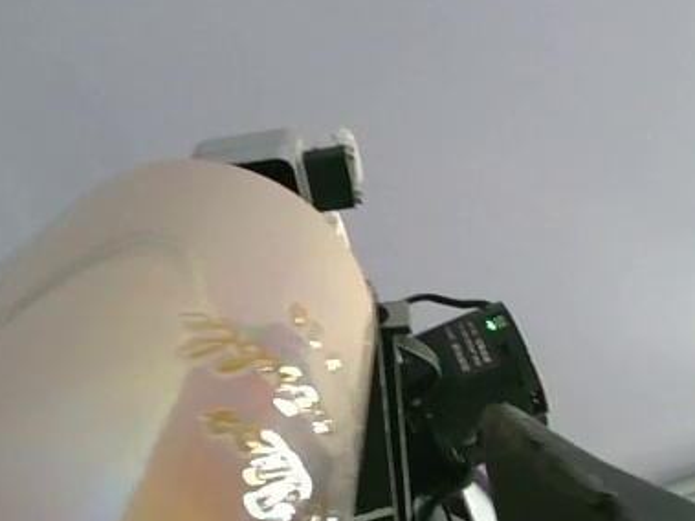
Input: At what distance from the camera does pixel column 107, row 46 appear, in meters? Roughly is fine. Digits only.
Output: 0.61
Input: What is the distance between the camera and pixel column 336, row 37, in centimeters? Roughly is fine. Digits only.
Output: 63
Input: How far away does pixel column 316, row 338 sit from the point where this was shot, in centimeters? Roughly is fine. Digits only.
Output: 13
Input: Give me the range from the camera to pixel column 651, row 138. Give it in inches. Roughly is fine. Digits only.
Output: 28
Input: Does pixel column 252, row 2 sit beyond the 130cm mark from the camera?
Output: no
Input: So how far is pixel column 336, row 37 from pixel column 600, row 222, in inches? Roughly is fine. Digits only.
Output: 13
